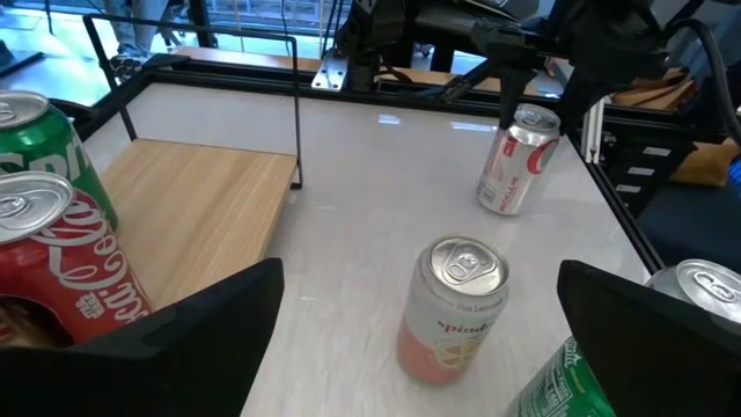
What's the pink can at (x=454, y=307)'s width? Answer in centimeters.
5.9 centimeters

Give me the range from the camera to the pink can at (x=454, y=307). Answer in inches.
9.1 inches

